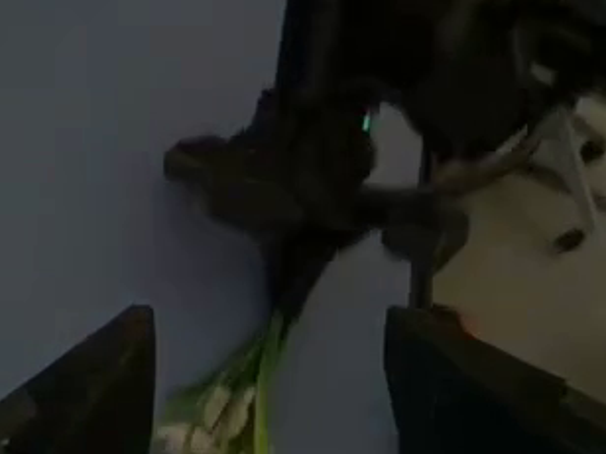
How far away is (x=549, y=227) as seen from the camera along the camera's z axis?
2217mm

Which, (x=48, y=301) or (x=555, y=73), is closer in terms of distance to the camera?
(x=48, y=301)

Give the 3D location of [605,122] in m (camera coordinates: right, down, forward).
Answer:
(0.962, -0.337, 2.193)

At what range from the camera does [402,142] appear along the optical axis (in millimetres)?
550

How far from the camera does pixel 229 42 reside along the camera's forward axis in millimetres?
508

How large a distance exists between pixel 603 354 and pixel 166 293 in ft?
6.530

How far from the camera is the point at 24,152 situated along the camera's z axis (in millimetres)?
385

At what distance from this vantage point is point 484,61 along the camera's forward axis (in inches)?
11.98

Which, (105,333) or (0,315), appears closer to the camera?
(105,333)

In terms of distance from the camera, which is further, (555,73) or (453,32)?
(555,73)

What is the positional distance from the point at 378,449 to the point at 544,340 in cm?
173.6

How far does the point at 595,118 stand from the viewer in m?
2.192

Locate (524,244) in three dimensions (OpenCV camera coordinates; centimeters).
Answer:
(69.4, 5.6, 213.9)

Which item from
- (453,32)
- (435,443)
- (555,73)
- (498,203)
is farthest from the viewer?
(498,203)

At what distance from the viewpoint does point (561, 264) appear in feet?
7.099

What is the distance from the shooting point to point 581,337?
2073 mm

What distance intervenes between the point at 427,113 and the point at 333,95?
48 millimetres

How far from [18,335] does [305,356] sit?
18.2cm

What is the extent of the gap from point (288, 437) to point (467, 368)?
33.1 centimetres

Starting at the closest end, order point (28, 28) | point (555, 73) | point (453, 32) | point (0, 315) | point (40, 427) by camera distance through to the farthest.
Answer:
point (40, 427) < point (453, 32) < point (0, 315) < point (28, 28) < point (555, 73)

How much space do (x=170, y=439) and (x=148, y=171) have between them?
176 mm

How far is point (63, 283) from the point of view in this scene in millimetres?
363

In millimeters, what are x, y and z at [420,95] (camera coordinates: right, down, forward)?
(52, -60, 299)
